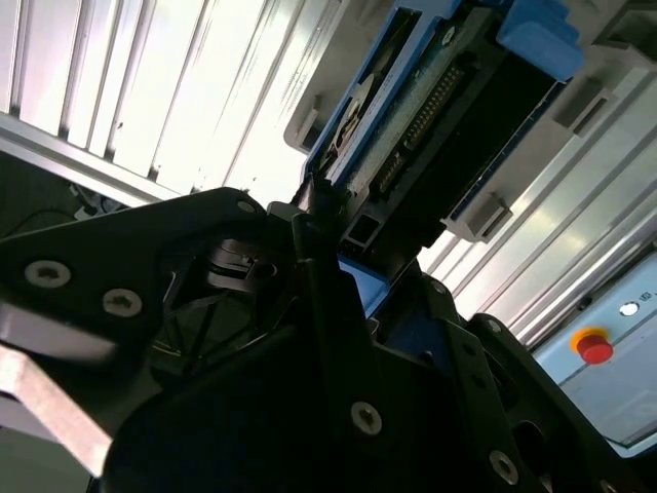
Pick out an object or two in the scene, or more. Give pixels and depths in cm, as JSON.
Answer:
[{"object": "red button", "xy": [595, 348], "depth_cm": 39.4}]

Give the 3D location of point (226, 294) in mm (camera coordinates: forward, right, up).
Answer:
(106, -26, -13)

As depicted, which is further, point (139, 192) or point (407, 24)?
point (139, 192)

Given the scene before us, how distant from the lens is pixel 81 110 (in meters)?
0.341

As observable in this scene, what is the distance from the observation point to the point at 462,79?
0.098 meters

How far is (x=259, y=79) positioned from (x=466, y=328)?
0.275m

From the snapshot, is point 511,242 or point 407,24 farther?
point 511,242

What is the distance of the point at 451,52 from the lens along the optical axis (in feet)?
0.328

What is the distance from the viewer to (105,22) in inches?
12.03

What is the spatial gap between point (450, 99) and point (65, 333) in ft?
0.310

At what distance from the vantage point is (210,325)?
1.400m

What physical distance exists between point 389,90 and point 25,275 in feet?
0.356

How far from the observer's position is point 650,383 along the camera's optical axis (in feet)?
1.467

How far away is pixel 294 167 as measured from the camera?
0.362m

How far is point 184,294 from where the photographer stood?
0.097 meters

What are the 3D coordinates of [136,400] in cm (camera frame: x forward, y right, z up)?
(6.4, -3.0, -2.5)

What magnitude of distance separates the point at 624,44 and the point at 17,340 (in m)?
0.351

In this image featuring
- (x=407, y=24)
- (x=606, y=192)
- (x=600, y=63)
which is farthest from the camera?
(x=606, y=192)
